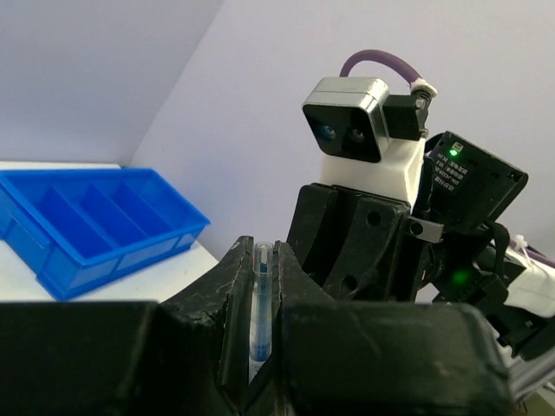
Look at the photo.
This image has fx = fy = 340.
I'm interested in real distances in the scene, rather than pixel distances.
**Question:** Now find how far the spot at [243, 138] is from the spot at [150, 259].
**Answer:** about 356 mm

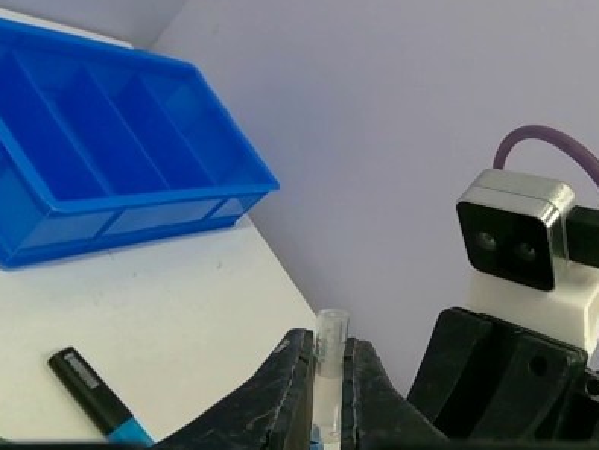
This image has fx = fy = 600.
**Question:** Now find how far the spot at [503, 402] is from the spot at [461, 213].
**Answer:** about 76 mm

